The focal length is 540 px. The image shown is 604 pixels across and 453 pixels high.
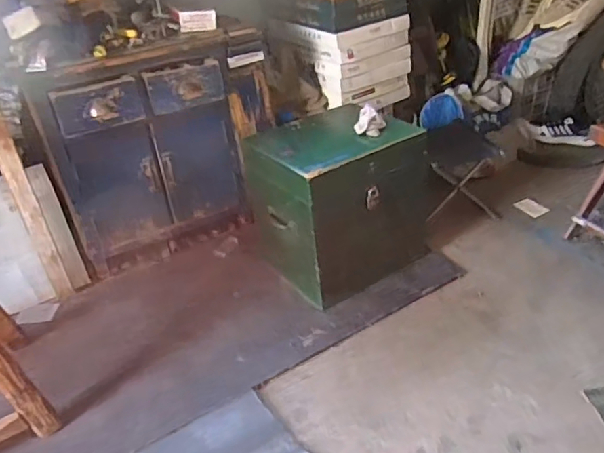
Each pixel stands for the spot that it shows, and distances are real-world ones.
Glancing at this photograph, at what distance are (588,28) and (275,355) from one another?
1.336 metres

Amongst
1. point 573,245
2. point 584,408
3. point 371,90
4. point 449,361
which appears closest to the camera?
point 584,408

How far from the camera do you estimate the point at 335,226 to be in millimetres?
1213

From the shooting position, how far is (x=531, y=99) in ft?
5.876

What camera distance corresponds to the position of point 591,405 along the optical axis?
0.990m

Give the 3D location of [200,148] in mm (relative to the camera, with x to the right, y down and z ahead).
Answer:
(-265, -204, 1443)

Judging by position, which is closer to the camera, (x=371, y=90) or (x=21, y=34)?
(x=21, y=34)

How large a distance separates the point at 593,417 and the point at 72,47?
1275 millimetres

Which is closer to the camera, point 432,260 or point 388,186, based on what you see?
point 388,186

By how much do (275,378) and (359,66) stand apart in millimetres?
871

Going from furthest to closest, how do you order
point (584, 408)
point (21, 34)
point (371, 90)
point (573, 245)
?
1. point (371, 90)
2. point (573, 245)
3. point (21, 34)
4. point (584, 408)

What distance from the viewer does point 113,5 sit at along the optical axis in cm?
130.4

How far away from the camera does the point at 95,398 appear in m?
1.110

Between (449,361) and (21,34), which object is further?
(21,34)

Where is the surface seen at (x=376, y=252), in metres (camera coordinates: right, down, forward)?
(0.182, 0.064, 1.309)

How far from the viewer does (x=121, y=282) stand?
1.441m

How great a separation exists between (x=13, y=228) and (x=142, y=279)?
324mm

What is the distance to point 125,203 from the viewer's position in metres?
1.409

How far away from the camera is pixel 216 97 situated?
1380mm

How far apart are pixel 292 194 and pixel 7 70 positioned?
2.188 feet

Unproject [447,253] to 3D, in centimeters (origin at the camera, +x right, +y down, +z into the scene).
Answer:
(38.6, 7.3, 142.0)

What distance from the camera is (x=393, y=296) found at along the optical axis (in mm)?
1309

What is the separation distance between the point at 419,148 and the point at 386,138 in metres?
0.102
